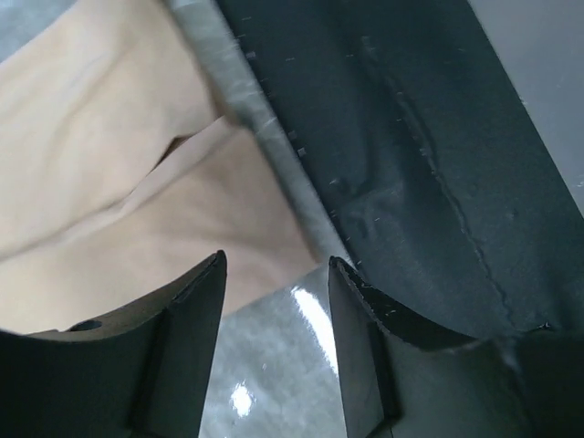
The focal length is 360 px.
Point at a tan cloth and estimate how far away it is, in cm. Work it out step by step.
Position in the image: (98, 95)
Edges: (32, 40), (119, 199)
Apparent size = √((119 − 32)² + (199 − 40)²) = 181 px
Real size ≈ 11.6 cm
Depth = focal length × real size / apparent size = 360 × 11.6 / 181 = 23.1 cm
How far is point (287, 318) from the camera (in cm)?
22.3
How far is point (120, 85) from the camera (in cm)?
22.3
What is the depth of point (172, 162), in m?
0.223
